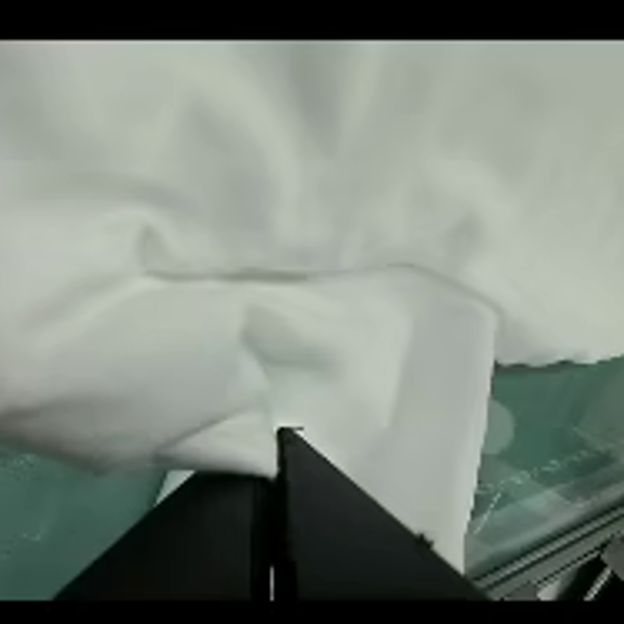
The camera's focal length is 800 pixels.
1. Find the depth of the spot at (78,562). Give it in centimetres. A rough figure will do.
19 centimetres
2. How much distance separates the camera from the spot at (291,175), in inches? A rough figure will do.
7 inches
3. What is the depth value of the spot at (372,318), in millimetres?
215 millimetres
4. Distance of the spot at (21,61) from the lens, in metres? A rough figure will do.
0.12 metres
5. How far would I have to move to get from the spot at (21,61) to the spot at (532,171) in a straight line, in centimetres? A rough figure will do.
16 centimetres
